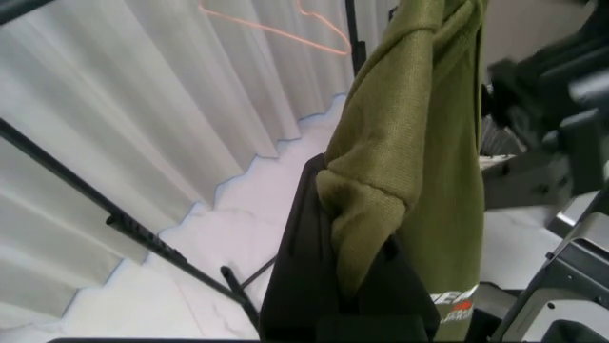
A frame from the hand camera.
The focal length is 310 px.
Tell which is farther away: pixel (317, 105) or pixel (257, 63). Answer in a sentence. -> The more distant is pixel (317, 105).
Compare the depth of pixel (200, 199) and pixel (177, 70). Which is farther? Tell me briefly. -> pixel (200, 199)
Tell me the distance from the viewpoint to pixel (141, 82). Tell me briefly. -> 3.6 feet or so.
